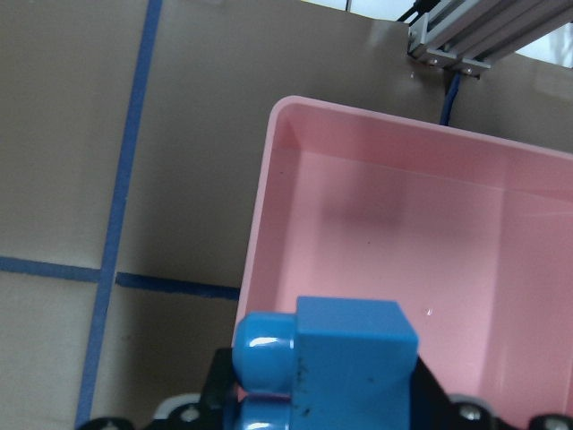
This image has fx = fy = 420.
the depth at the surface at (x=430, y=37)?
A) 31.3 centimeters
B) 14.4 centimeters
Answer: A
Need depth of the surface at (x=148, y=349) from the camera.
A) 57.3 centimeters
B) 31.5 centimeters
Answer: B
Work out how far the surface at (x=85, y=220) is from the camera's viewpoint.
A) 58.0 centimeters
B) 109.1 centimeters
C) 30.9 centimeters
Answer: C
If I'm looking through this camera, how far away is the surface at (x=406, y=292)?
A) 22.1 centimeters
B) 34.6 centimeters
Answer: B
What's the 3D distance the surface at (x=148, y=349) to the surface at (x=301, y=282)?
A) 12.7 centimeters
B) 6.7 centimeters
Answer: A
